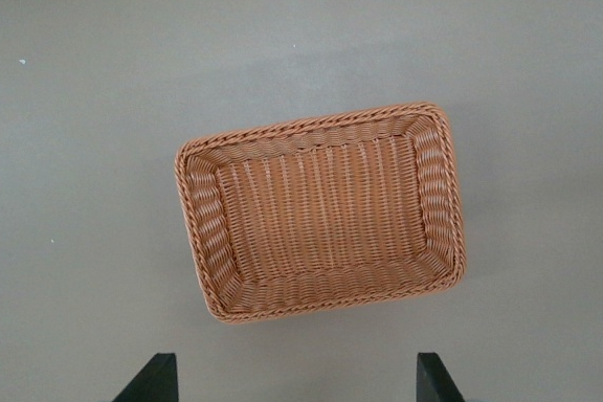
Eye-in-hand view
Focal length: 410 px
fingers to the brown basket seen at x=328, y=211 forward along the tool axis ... 40.3 cm.
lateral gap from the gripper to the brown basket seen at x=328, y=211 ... 1.6 cm right.
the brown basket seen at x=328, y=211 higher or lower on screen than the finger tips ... Higher.
